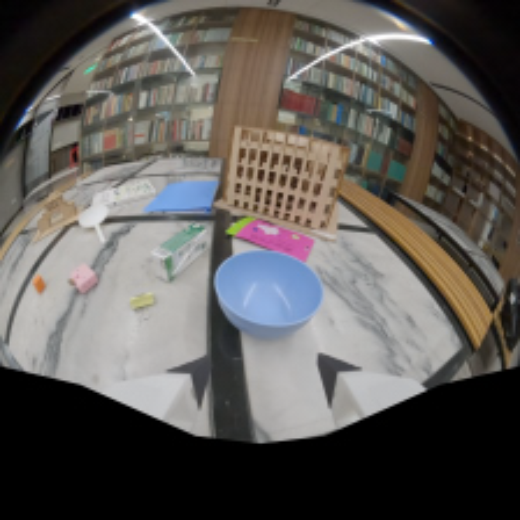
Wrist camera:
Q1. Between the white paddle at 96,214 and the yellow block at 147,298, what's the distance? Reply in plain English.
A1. That's roughly 44.0 cm.

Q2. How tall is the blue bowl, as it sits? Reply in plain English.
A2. Its top is 7.4 cm up.

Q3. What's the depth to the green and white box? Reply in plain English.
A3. It's 32.6 cm away.

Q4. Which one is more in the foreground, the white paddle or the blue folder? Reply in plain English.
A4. The nearer one is the white paddle.

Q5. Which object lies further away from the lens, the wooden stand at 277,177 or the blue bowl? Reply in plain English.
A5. The wooden stand, it's more distant.

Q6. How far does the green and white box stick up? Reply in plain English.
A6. It stands 5.4 cm high.

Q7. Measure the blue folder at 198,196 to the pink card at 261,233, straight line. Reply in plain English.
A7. It's about 32.0 cm.

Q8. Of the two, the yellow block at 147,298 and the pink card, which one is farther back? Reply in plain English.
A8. The pink card is the more distant one.

